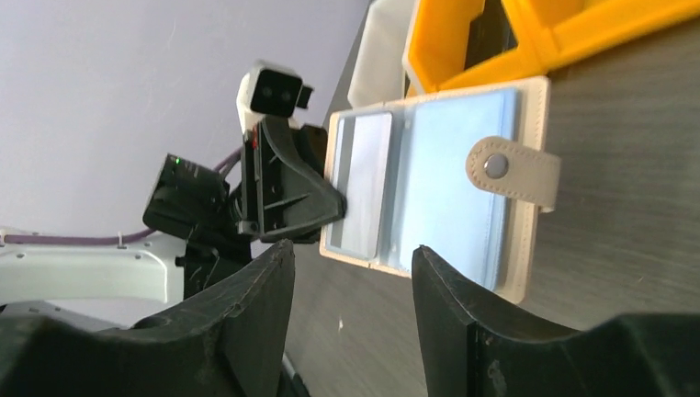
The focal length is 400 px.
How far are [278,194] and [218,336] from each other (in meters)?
0.25

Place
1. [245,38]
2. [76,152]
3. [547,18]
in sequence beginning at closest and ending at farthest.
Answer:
[547,18] → [76,152] → [245,38]

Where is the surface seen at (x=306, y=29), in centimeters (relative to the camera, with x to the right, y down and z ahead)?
(-8.6, -33.5, 79.6)

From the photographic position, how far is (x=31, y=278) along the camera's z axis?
35.6 cm

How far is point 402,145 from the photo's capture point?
0.755ft

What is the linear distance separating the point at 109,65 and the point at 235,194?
0.48 meters

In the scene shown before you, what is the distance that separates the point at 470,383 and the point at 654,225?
229mm

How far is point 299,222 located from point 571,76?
9.69 inches

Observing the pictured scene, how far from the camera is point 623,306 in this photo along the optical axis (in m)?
0.23

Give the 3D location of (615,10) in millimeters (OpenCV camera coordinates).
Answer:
(172, -122, 252)

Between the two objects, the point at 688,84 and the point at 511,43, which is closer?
the point at 688,84

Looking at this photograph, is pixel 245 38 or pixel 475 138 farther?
pixel 245 38

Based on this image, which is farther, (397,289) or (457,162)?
(397,289)

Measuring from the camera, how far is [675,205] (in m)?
0.23

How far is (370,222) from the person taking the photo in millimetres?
237

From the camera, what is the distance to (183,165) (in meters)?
0.37

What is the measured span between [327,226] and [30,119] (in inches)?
24.97

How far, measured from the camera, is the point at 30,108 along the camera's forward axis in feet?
2.11

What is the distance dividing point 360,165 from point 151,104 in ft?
1.96

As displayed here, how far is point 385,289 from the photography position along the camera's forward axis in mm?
435

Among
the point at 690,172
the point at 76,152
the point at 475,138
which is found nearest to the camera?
the point at 475,138

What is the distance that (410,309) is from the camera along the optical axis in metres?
0.39

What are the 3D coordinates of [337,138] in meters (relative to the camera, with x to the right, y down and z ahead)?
(-0.008, -0.041, 0.272)
